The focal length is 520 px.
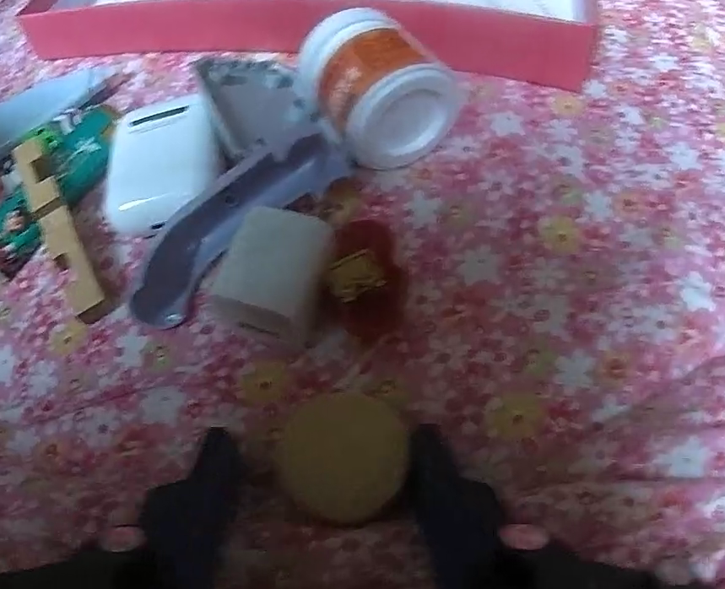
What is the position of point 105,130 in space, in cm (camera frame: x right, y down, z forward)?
(-9.9, -6.5, 17.8)

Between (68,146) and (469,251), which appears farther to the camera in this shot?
(68,146)

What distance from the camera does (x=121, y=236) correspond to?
0.166 metres

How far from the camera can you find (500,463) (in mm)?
120

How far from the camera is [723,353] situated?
12.5cm

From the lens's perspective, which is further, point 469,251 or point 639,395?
point 469,251

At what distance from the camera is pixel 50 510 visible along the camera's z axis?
112 millimetres

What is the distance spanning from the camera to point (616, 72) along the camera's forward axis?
188 mm

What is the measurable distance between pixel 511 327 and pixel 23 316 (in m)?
0.158

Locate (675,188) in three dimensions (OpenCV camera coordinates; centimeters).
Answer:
(11.0, -3.7, 15.6)

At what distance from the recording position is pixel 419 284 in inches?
5.82

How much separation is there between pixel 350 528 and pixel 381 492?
0.011 m

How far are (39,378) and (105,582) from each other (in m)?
0.104

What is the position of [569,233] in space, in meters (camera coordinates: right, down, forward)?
(0.064, -0.019, 0.152)

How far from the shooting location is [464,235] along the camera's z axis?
155 mm

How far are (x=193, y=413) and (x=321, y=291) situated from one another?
0.049 meters

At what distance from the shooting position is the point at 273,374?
0.138 m

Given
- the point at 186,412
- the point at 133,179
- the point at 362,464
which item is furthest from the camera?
the point at 133,179

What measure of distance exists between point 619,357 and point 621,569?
71 millimetres

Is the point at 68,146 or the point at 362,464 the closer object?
the point at 362,464

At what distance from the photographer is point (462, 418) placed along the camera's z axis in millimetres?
127

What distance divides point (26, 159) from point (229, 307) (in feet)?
0.350

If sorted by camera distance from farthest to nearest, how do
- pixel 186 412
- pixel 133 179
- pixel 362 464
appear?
1. pixel 133 179
2. pixel 186 412
3. pixel 362 464
